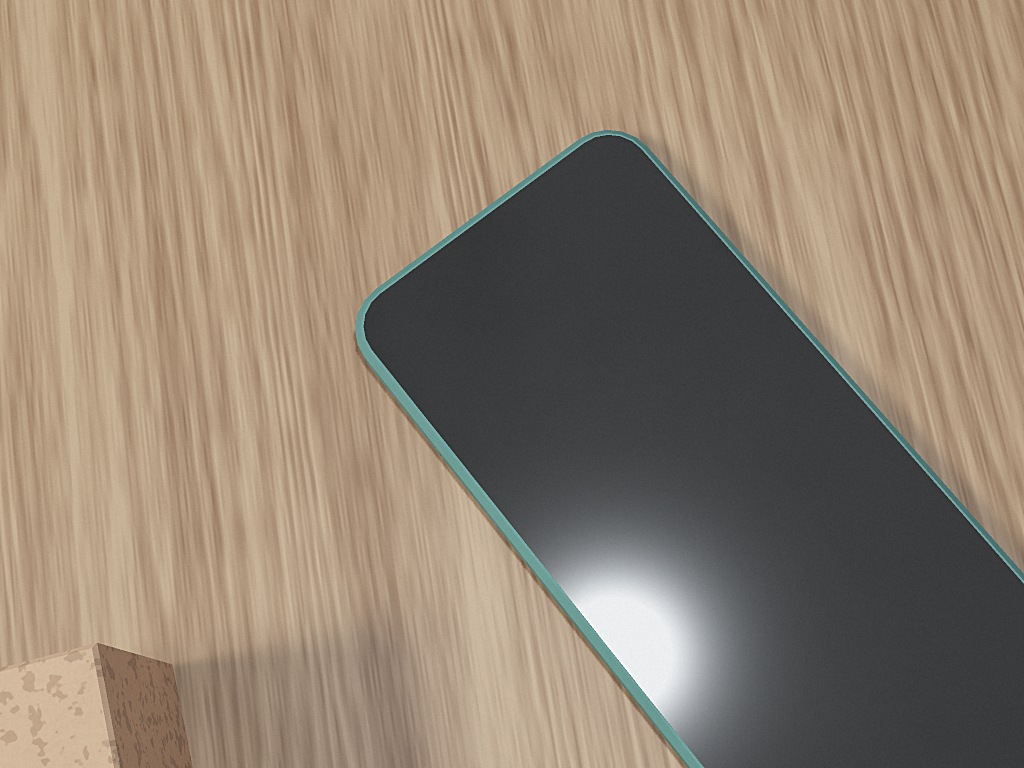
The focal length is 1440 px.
camera-to-pixel <739, 724> distance: 284 millimetres
pixel <323, 593> camera range: 299 millimetres
Euclidean distance pixel <608, 225> to pixel <323, 593>: 99 millimetres
spatial distance pixel <1002, 432> to pixel <739, 724>: 86 millimetres
pixel <608, 225> z-depth: 311 millimetres
pixel <1002, 432> distance from viewpoint: 307 millimetres
